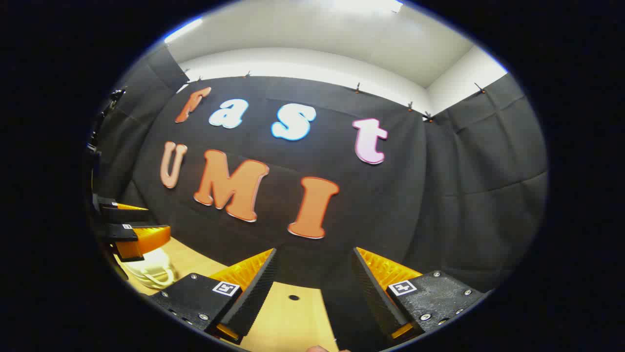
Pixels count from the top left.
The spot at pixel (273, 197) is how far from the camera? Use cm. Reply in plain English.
In this image, the depth of the spot at pixel (273, 197) is roughly 65.8 cm.
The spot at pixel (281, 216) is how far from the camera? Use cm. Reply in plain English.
In this image, the depth of the spot at pixel (281, 216) is roughly 65.1 cm.
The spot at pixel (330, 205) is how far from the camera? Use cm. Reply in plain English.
In this image, the depth of the spot at pixel (330, 205) is roughly 66.1 cm.
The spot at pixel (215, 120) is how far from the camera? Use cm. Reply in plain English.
In this image, the depth of the spot at pixel (215, 120) is roughly 69.7 cm.
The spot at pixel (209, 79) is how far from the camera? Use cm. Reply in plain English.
In this image, the depth of the spot at pixel (209, 79) is roughly 74.8 cm.
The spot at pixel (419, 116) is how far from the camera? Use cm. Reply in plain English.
In this image, the depth of the spot at pixel (419, 116) is roughly 72.8 cm.
